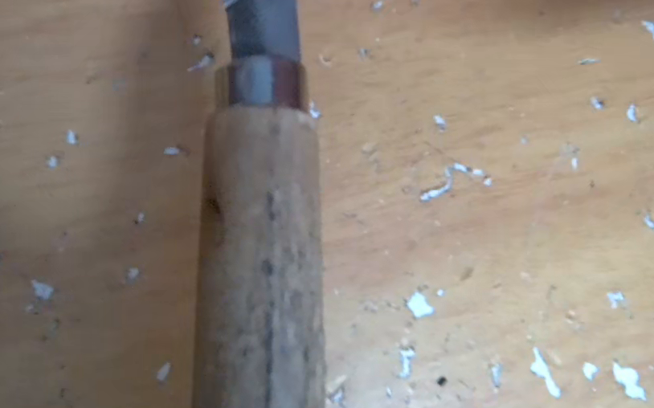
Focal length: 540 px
Estimate depth: point (455, 290). Measure in cm. Tell me briefly.
The depth is 14cm.
What distance is point (617, 148) from the camera at? Measure in cm. Tell me briefly.
Maybe 16cm.
Could you estimate how far point (15, 214) is from the camera? Measure in cm. Tell me briefly.
Maybe 11cm.
